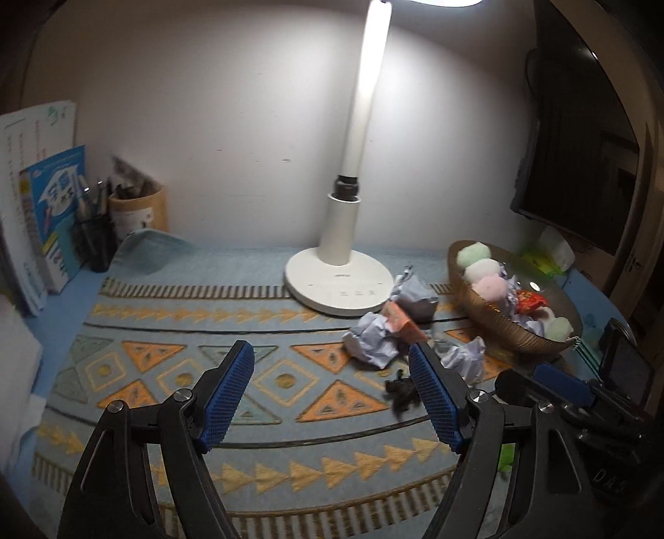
depth at the point at (523,265) ... 40 cm
depth reading for the point at (189,372) ... 21 cm
camera-to-point at (448,472) distance ... 15 cm
distance from the point at (421,150) to the point at (448,472) ... 45 cm
depth reading for the point at (430,235) ... 48 cm
the point at (318,392) depth value ... 22 cm
viewer distance to the point at (349,377) ... 24 cm
